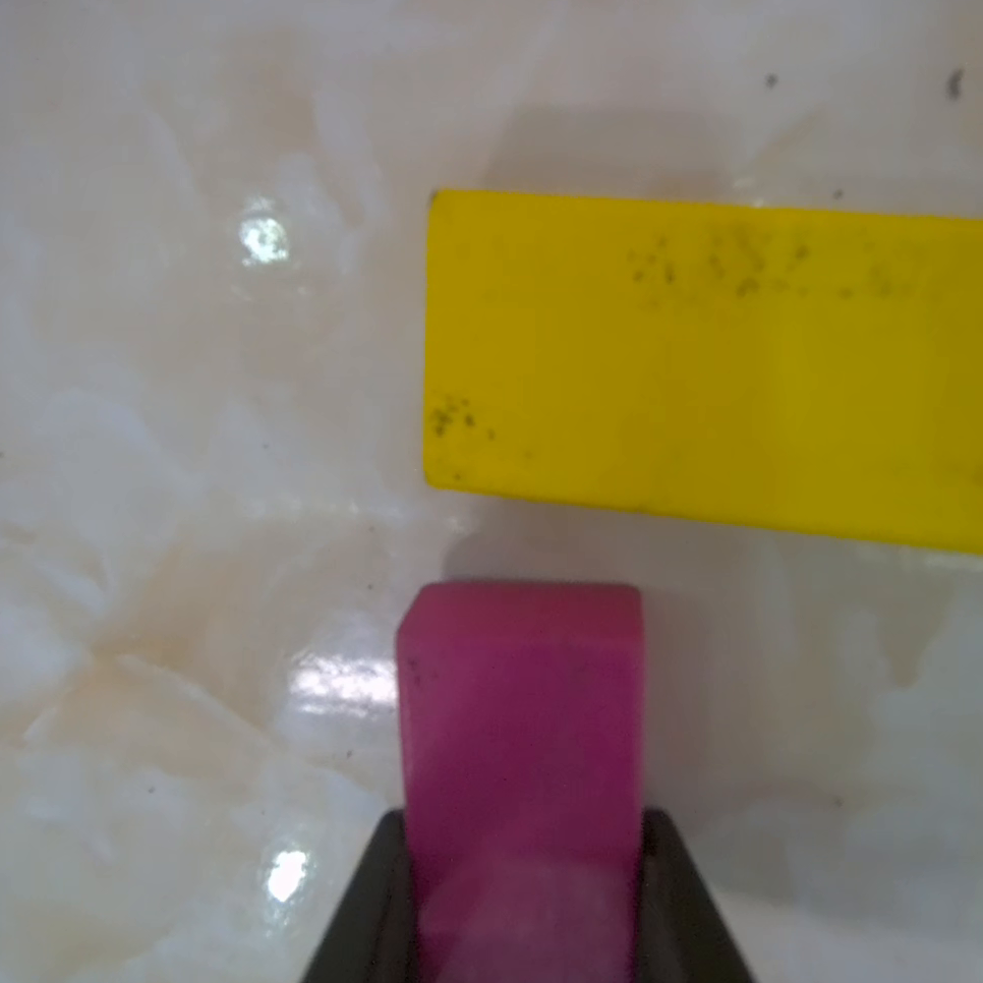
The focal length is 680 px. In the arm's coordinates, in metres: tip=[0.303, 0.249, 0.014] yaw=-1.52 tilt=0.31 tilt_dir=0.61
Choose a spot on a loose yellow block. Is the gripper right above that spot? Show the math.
Loose yellow block: pixel (945, 392)
Where the gripper would land: (553, 864)
Offset right in the picture ≈ 0.040 m
Offset up in the picture ≈ 0.063 m
Picture right, in the arm's axes = (cos(yaw), sin(yaw)) = (cos(-1.52), sin(-1.52)) = (0.051, -0.999)
Picture up, in the arm's axes = (-sin(yaw), cos(yaw)) = (0.999, 0.051)
Move = offset right · picture right + offset up · picture up = 0.040 · (0.051, -0.999) + 0.063 · (0.999, 0.051) = (0.065, -0.037) m
New position = tip + move = (0.303, 0.249) + (0.065, -0.037) = (0.368, 0.212) m
Length of the move = √(0.065² + (-0.037)²) = 0.075 m
Lined up (within 0.02 m)? 0.075 ≥ 0.02, so no
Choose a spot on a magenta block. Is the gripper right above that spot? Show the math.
Magenta block: pixel (520, 720)
Where the gripper would land: (553, 864)
Offset right in the picture ≈ -0.002 m
Offset up in the picture ≈ 0.027 m
Picture right, in the arm's axes = (cos(yaw), sin(yaw)) = (cos(-1.52), sin(-1.52)) = (0.051, -0.999)
Picture up, in the arm's axes = (-sin(yaw), cos(yaw)) = (0.999, 0.051)
Move = offset right · picture right + offset up · picture up = -0.002 · (0.051, -0.999) + 0.027 · (0.999, 0.051) = (0.027, 0.003) m
New position = tip + move = (0.303, 0.249) + (0.027, 0.003) = (0.330, 0.252) m
Length of the move = √(0.027² + 0.003²) = 0.027 m
Lined up (within 0.02 m)? 0.027 ≥ 0.02, so no
